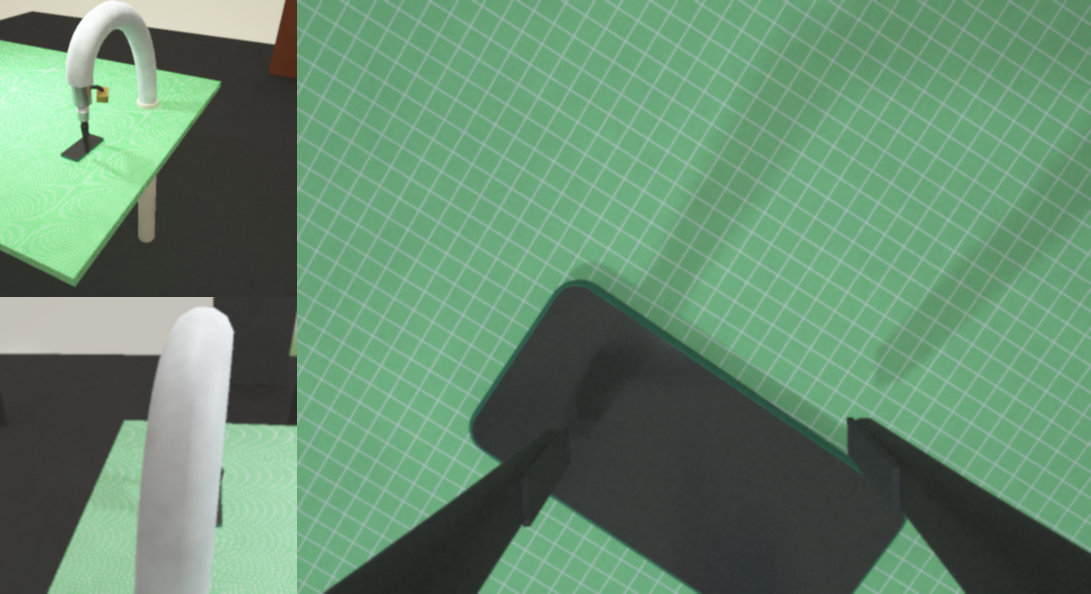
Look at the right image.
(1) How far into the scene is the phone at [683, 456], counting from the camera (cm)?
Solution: ~18 centimetres
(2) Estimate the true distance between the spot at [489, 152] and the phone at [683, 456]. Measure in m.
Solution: ~0.13 metres
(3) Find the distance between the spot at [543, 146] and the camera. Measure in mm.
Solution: ~178 millimetres
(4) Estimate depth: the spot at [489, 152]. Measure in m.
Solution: ~0.18 metres
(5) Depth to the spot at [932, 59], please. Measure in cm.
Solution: ~17 centimetres
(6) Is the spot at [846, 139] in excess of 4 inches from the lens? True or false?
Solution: true
